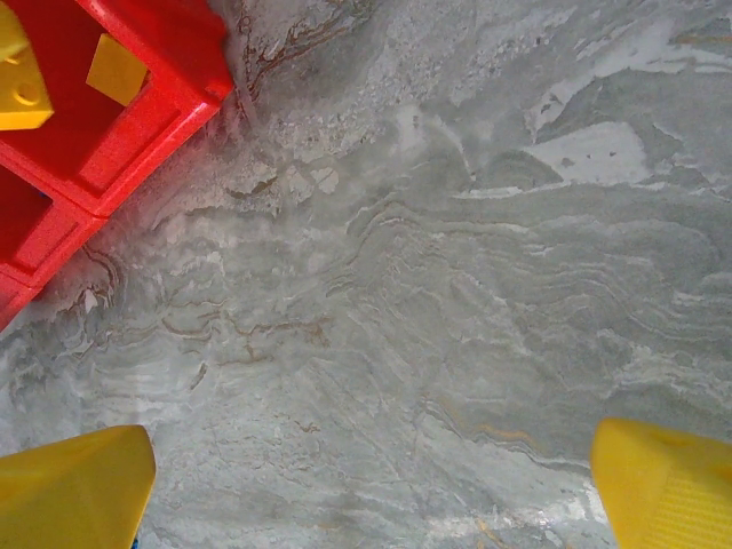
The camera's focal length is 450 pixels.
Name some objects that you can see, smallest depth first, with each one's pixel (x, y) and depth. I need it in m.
- red plastic bin: [61, 180], 0.246 m
- yellow square block: [114, 71], 0.259 m

